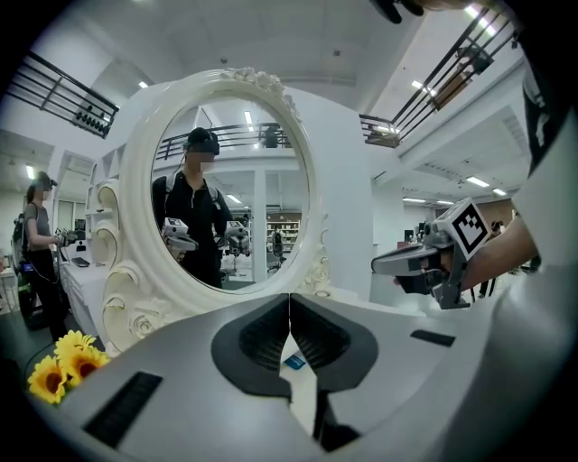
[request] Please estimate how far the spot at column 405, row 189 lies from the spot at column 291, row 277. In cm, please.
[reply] roughly 506.8 cm
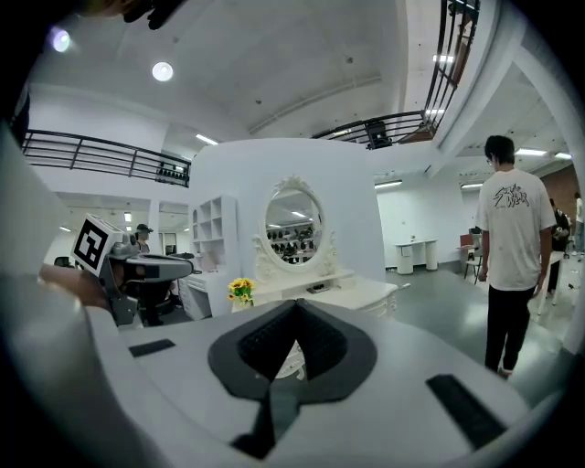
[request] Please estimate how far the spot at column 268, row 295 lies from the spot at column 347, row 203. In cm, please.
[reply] roughly 106.1 cm
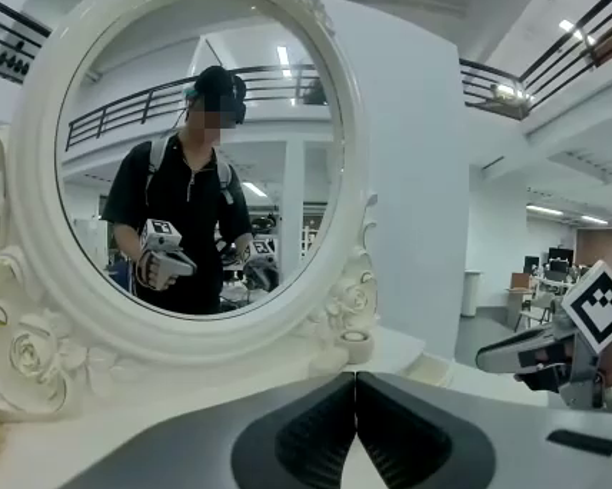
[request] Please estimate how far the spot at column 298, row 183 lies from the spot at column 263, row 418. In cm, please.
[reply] roughly 286.1 cm
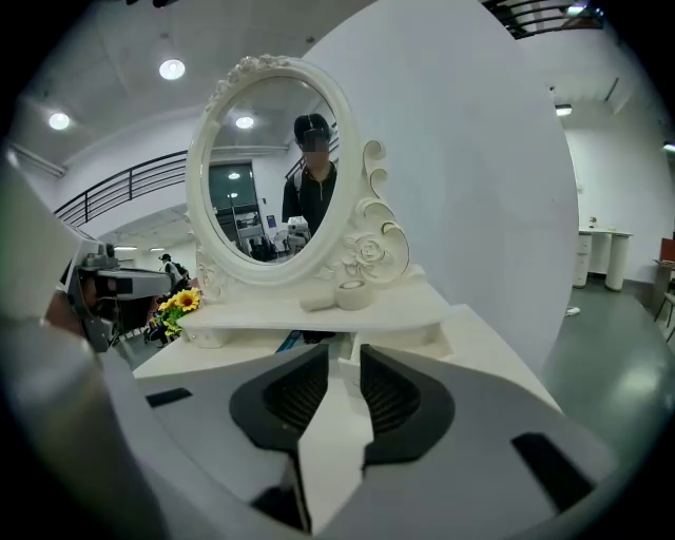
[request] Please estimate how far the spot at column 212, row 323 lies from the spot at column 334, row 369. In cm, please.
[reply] roughly 33.7 cm
